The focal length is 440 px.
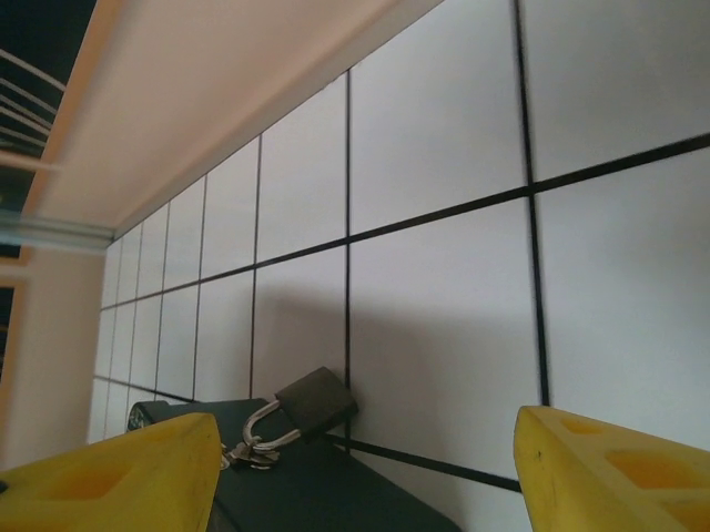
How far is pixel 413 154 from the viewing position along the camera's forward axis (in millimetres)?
198

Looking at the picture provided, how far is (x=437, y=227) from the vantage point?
7.20 inches

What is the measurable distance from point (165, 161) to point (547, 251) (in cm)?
39.4

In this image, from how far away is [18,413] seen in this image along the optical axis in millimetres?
645

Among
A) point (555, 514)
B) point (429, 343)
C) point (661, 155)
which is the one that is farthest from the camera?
point (429, 343)

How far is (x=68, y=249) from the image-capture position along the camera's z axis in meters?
0.706

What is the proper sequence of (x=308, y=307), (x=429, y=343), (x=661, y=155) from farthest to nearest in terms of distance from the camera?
1. (x=308, y=307)
2. (x=429, y=343)
3. (x=661, y=155)

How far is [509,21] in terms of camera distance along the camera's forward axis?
6.56 inches

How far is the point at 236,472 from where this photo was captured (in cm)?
17.2

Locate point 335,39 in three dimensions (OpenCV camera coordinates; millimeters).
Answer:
(-11, -130, 244)

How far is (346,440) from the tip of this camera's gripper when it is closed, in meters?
0.127

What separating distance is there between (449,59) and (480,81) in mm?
23

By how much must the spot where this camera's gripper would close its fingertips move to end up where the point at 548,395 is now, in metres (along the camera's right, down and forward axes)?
(0.060, 0.006, 0.047)

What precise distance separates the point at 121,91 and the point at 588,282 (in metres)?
0.340

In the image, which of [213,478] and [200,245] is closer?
[213,478]

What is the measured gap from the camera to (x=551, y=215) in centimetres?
14.6

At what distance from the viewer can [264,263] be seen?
293 mm

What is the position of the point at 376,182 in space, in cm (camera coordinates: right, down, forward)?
(1.1, -4.3, 21.5)

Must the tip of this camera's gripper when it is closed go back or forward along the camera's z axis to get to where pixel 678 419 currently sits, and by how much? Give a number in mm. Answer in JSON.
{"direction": "forward", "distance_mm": 20}

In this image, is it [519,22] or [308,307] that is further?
[308,307]

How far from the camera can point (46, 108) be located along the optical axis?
36.1cm

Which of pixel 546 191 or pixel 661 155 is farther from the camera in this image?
pixel 546 191

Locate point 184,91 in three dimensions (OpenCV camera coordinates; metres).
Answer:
(-0.124, -0.131, 0.319)

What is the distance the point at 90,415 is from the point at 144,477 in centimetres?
75.6

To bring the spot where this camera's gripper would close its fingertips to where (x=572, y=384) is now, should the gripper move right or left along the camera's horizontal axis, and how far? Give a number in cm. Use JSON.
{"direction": "right", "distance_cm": 6.5}

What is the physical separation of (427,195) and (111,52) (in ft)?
0.783

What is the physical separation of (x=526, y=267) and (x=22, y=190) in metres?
0.637
